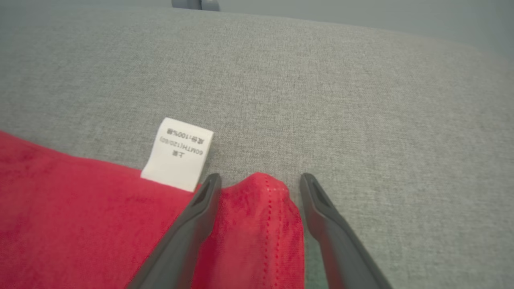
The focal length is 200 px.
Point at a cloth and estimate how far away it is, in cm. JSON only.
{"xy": [88, 216], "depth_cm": 8.5}
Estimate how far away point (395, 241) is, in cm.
9.0
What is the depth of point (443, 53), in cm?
17.2
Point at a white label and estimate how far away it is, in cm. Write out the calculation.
Location: (174, 167)
Edge pixels: (167, 184), (187, 123)
Span in the image = sqrt((187 - 167)^2 + (184 - 123)^2) = 64 px
Physical span: about 3.0 cm
Distance = focal length * physical span / span in the image = 200 * 3.0 / 64 = 9.4 cm
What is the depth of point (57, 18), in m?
0.172
